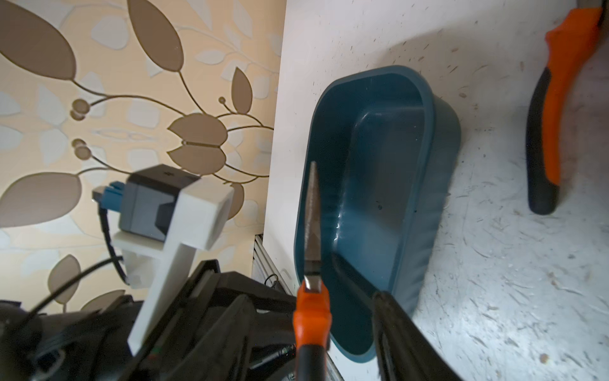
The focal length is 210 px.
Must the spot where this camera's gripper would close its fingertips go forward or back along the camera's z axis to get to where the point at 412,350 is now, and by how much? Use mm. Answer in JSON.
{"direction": "back", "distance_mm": 32}

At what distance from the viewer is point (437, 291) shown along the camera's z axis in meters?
0.191

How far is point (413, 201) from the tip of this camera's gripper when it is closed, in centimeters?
9.2

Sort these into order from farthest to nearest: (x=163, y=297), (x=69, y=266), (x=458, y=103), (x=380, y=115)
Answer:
(x=69, y=266)
(x=380, y=115)
(x=458, y=103)
(x=163, y=297)

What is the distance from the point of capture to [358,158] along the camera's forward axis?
27.5 centimetres

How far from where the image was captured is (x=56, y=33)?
1.324ft

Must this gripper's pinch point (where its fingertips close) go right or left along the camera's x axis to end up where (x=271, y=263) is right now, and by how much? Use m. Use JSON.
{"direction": "left", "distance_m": 0.101}

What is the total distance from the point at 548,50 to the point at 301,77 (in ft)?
1.194

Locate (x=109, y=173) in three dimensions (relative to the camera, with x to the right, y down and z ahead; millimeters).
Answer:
(-459, -29, 490)

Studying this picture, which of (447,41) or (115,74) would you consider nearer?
(447,41)

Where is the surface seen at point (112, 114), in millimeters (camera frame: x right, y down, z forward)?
(-435, -151, 470)

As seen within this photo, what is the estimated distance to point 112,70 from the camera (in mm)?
455

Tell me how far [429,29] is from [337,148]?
0.147 m

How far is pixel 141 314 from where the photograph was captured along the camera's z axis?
113 millimetres

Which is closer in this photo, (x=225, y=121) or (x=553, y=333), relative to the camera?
(x=553, y=333)

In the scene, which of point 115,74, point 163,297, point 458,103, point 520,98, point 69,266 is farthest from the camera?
point 69,266

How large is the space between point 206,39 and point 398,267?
2.055 ft

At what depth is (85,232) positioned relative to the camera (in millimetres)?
495

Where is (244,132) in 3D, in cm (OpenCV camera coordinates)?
(-18.5, -14.8, 61.7)

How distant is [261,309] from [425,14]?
28.2cm

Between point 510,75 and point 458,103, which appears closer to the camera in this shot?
point 510,75

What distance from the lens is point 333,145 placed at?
285 mm

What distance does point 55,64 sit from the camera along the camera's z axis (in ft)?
1.352

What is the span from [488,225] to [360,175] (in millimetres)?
137

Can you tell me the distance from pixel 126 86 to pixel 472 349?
0.696 m

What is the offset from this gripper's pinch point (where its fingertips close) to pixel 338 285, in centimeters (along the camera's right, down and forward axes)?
(3.6, 7.1, 19.2)

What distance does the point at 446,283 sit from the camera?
0.606ft
